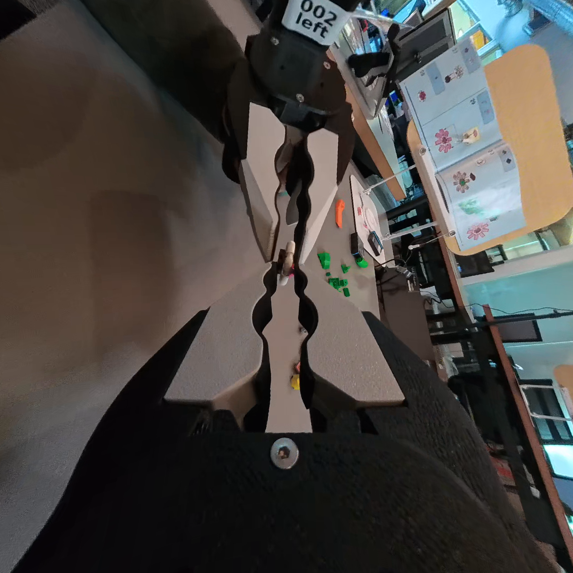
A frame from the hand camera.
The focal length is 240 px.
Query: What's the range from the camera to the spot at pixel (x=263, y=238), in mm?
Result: It's 150 millimetres away.
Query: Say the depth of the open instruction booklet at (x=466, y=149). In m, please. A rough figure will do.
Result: Depth: 0.49 metres.
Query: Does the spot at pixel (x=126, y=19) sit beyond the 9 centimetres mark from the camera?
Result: yep
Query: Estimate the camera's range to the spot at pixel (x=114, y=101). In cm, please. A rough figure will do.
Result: Around 19 centimetres.
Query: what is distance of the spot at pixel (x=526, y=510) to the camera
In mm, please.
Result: Around 1075 millimetres.
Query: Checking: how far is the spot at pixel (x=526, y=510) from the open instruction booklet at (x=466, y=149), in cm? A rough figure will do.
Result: Straight line: 157 centimetres.
